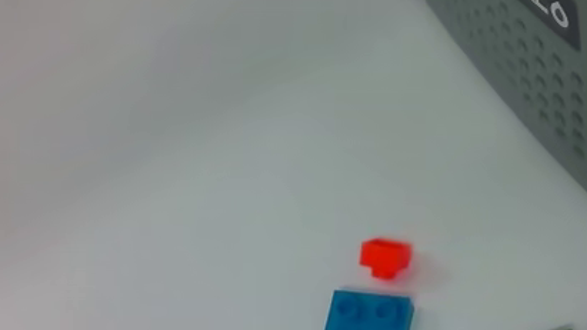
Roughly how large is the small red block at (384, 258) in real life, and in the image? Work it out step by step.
Actual size ~ 1.9 cm
Edges: (360, 255), (408, 262)
Size in the image = sqrt((408 - 360)**2 + (262 - 255)**2) = 49 px
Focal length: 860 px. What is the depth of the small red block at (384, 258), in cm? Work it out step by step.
Depth = focal length * actual size / size in the image = 860 * 1.9 / 49 = 33.3 cm
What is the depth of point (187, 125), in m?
0.414
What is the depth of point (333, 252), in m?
0.358
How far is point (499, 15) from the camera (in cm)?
30.1
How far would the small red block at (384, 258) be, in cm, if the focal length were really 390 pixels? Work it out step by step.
Depth = focal length * actual size / size in the image = 390 * 1.9 / 49 = 15.1 cm
